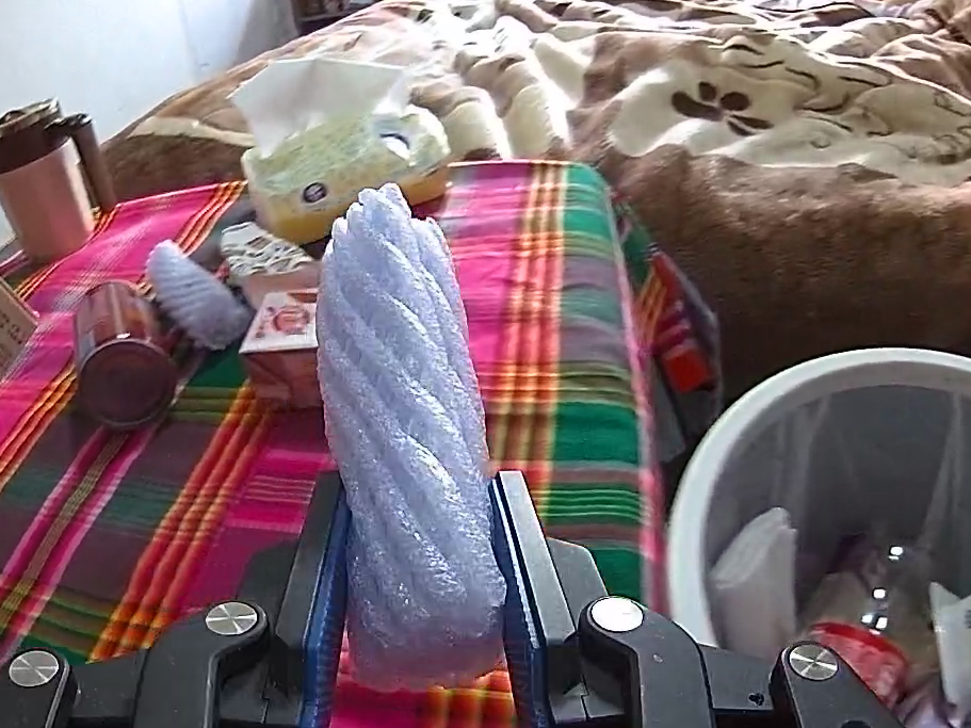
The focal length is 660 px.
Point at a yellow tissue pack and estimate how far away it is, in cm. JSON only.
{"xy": [334, 126], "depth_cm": 45.2}
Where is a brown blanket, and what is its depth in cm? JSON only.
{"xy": [802, 160], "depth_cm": 60.4}
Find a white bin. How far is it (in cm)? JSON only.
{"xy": [944, 453], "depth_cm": 24.8}
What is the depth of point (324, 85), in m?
0.451
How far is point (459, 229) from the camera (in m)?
0.426
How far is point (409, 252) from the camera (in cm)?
14.0
